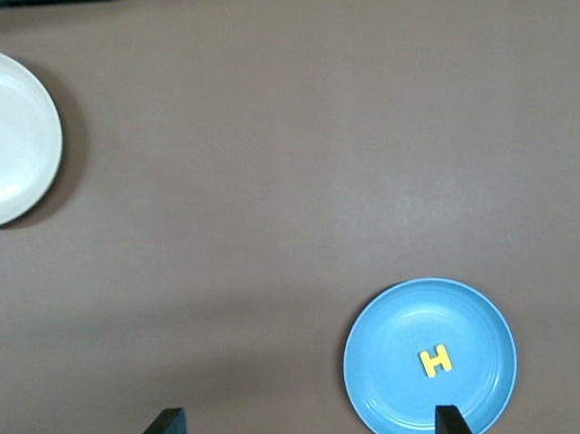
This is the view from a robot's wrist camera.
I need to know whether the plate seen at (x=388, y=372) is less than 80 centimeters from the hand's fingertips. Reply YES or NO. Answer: YES.
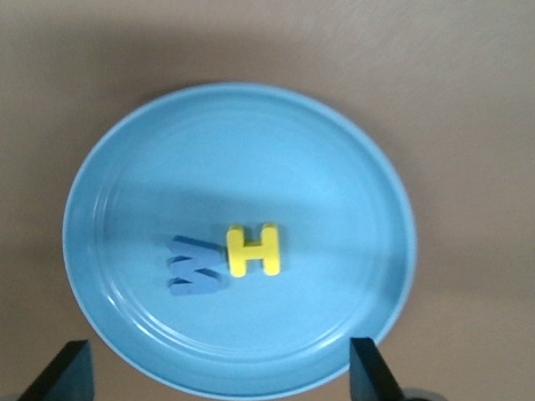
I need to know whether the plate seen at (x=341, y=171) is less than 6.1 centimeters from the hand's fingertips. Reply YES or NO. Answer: NO.
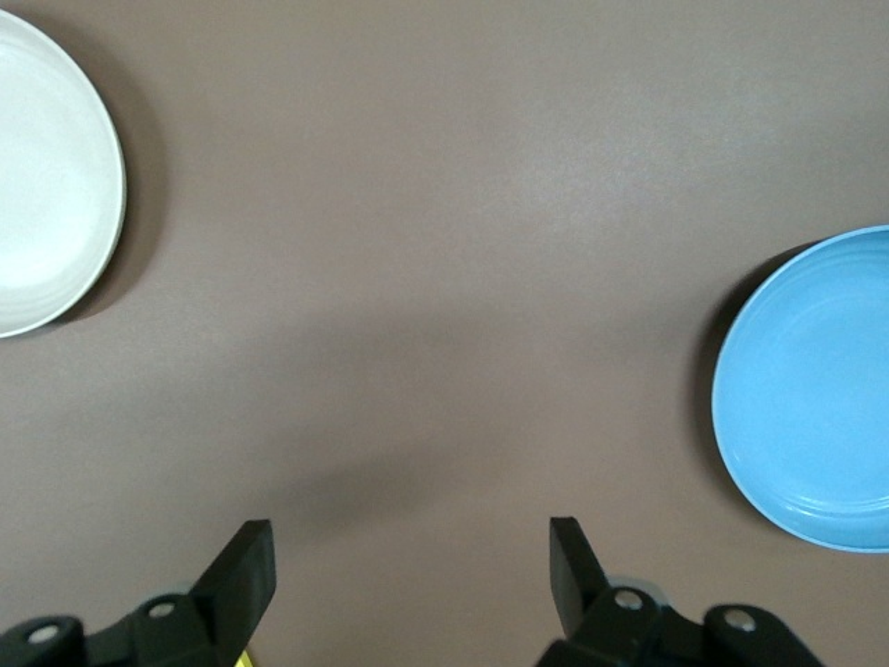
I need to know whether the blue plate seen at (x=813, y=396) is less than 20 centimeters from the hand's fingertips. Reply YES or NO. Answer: NO.
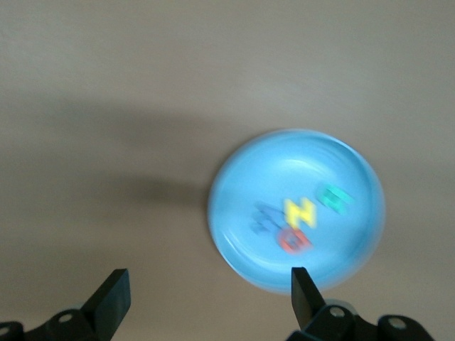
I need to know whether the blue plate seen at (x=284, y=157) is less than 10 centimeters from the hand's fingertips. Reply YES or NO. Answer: NO.
